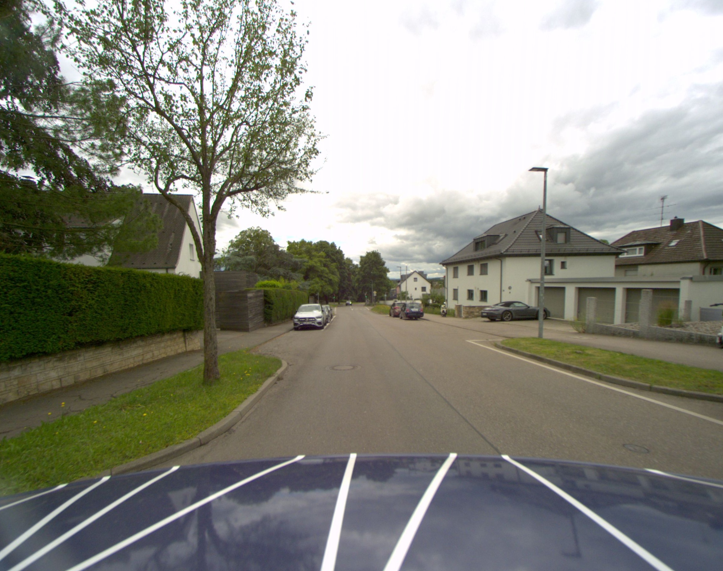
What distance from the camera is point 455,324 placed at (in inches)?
873

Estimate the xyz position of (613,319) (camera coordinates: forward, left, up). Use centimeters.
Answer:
(1699, -1416, -196)

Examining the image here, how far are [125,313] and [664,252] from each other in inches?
1767

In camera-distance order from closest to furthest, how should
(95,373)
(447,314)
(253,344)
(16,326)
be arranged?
(16,326) → (95,373) → (253,344) → (447,314)

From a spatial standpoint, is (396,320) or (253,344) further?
(396,320)

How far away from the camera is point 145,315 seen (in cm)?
725

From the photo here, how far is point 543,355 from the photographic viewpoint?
8.34m

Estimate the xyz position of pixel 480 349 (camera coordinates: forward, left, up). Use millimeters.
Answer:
(10742, -4300, -2330)

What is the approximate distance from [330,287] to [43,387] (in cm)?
6287

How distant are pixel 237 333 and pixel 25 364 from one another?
11.4 metres

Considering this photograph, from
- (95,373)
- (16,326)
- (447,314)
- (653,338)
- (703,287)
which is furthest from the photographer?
(447,314)

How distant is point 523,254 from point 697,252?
17.6m

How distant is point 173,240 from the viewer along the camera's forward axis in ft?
76.9

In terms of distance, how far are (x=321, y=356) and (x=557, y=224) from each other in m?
30.2

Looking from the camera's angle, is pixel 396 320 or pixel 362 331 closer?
pixel 362 331

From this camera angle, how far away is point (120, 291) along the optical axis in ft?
21.2

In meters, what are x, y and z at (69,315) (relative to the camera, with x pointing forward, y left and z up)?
(5.27, 5.40, -0.56)

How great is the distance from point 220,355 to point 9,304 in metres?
5.67

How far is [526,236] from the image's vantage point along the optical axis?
28.6m

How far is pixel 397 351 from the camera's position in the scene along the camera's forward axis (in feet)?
34.3

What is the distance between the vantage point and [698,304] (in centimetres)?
1363

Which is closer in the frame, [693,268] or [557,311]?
[557,311]

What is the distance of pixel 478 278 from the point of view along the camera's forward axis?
3218 centimetres
